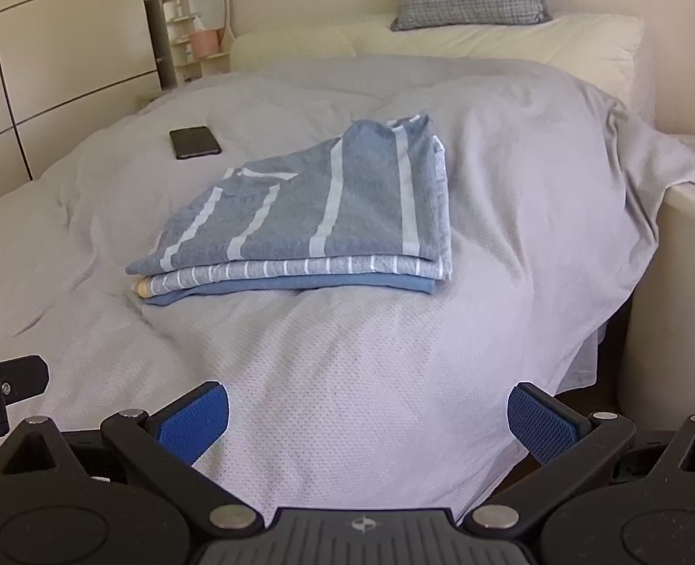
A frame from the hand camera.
Estimate the camera's range to the spot at pixel 196,446.
Answer:
107 mm.
What is the depth value of the spot at pixel 143,431?
Answer:
81 mm.
What's the range from the camera to the spot at pixel 9,308?
Answer:
461 mm.
